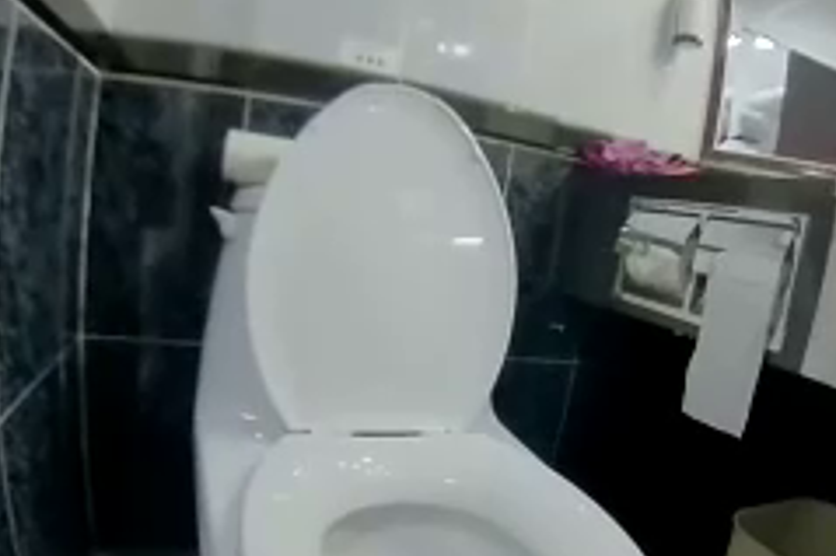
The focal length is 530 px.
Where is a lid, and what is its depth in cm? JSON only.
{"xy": [383, 281], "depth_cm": 66.1}
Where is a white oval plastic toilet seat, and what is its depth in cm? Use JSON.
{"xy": [459, 505], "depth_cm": 57.2}
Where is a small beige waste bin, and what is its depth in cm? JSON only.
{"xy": [827, 554], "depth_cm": 74.5}
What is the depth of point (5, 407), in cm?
45.8
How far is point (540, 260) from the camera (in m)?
1.006
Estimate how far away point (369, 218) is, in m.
0.654
